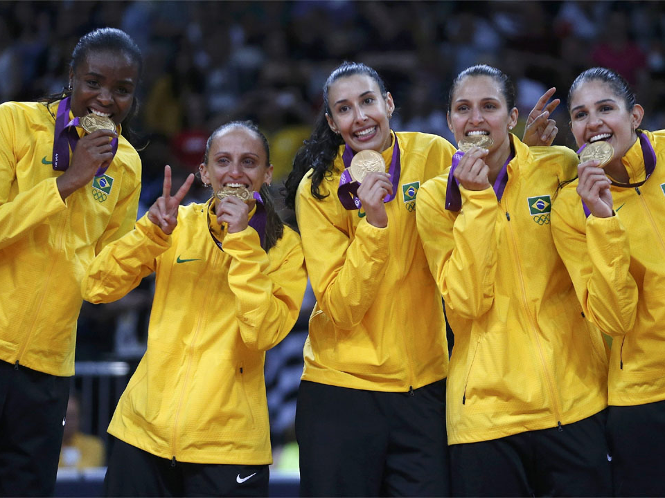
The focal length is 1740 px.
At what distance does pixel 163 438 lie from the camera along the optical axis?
7.16 meters

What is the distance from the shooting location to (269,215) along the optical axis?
799cm

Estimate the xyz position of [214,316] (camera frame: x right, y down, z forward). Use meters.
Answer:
(-0.51, 0.29, 7.56)

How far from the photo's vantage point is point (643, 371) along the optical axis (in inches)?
273

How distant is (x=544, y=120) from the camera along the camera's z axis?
796cm

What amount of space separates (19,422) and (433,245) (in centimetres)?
198

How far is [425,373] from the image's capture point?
745 centimetres

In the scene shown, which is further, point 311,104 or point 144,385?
point 311,104

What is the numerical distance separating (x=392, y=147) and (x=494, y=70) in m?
0.60

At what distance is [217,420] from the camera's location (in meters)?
7.22

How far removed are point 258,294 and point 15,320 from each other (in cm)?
115

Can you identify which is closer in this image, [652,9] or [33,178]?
[33,178]

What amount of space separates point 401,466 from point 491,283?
3.01 feet

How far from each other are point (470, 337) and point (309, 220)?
1.08 meters

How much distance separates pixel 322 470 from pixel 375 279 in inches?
32.6

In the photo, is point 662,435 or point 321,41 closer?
point 662,435

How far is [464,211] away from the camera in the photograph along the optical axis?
6.93 metres

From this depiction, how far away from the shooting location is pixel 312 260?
7647mm

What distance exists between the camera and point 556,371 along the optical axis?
22.5 ft

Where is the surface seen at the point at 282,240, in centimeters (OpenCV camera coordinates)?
(-23, -4, 798)

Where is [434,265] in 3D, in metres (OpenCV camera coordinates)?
(0.43, 0.07, 7.27)
